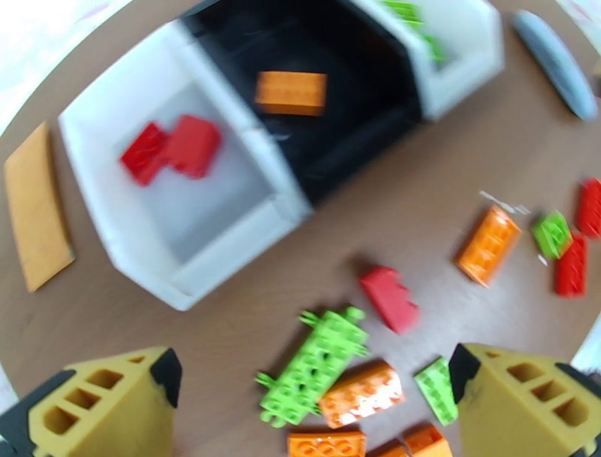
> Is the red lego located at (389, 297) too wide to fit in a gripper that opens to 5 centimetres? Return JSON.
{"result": false}
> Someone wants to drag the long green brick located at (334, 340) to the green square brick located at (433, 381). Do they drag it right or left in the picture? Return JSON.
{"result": "right"}
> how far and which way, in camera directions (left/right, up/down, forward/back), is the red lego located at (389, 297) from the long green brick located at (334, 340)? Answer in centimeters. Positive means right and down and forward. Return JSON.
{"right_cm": 3.8, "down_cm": -3.4, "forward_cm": -0.8}
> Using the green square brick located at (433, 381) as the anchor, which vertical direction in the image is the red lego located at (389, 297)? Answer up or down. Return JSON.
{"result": "up"}
